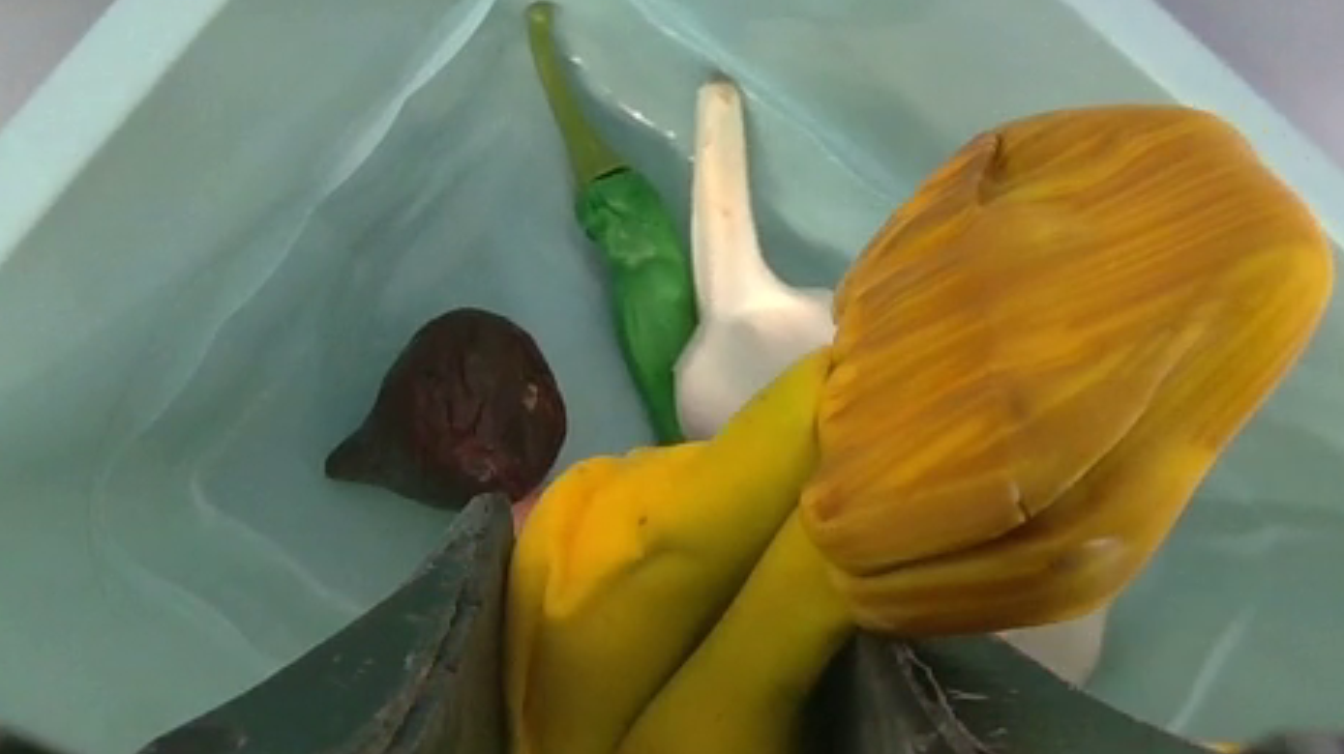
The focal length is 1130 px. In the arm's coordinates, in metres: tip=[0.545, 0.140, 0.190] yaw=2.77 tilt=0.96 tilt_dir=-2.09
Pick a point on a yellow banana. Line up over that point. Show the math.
Yellow banana: at (1060, 361)
Where the gripper would land: (673, 531)
Gap right in the image ≈ 0.016 m
Gap up in the image ≈ 0.016 m
Image right, in the arm's axes = (cos(yaw), sin(yaw)) = (cos(2.77), sin(2.77)) = (-0.932, 0.363)
Image up, in the arm's axes = (-sin(yaw), cos(yaw)) = (-0.363, -0.932)
Move = gap right × image right + gap up × image up = 0.016 × (-0.932, 0.363) + 0.016 × (-0.363, -0.932) = (-0.021, -0.009) m
Goal = tip + move = (0.545, 0.140) + (-0.021, -0.009) = (0.524, 0.131) m
Distance to move = √((-0.021)² + (-0.009)²) = 0.023 m
Lined up before moving (within 0.02 m)? 0.023 ≥ 0.02, so no
